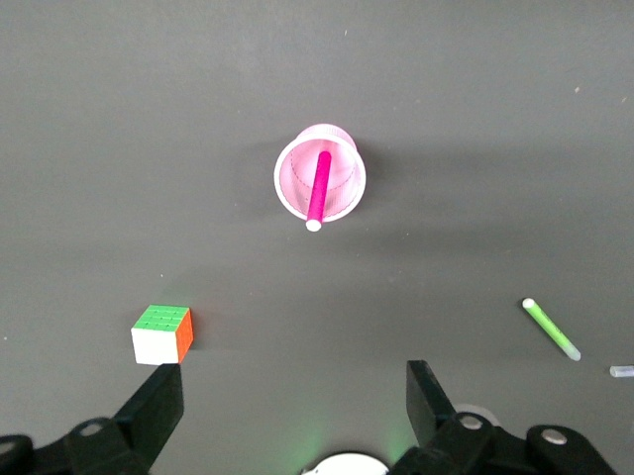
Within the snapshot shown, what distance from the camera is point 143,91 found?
0.444m

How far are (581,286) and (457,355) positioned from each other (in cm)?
19.7

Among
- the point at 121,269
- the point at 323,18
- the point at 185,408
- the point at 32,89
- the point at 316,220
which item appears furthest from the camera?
the point at 185,408

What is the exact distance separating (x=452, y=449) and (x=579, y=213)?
496mm

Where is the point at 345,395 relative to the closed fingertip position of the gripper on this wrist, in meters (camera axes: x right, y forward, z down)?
(0.051, 0.457, 0.187)

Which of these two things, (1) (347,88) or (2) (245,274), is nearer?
(1) (347,88)

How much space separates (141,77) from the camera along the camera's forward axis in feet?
1.438

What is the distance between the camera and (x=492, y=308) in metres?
0.543

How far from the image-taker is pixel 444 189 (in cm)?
47.7

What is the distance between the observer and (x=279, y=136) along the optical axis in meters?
0.458

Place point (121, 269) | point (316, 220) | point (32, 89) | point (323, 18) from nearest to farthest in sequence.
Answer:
point (316, 220) → point (323, 18) → point (32, 89) → point (121, 269)

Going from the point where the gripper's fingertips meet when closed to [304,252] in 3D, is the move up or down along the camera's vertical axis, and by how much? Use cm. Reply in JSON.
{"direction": "up", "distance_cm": 4.7}

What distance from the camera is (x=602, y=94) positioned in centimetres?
42.5

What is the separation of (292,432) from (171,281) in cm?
34.1

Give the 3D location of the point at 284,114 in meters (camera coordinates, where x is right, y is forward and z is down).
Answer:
(-0.041, 0.448, -0.149)

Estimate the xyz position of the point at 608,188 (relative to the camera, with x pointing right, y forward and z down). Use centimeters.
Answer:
(35.5, 46.8, -6.6)

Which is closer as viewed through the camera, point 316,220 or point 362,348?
point 316,220

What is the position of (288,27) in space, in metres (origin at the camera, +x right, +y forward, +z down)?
(-0.034, 0.411, -0.232)

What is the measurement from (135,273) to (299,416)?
35.3 centimetres

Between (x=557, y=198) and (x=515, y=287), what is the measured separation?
0.430 feet

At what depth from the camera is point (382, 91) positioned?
43.4 cm

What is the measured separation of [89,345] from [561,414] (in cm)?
76.6

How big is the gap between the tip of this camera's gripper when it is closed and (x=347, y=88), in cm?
36.1

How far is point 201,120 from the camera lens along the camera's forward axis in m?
0.455

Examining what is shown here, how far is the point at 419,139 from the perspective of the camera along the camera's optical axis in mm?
454

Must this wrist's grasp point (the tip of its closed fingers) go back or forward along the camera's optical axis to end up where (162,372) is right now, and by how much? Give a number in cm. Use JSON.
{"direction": "back", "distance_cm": 2.5}

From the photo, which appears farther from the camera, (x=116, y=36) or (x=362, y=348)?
(x=362, y=348)
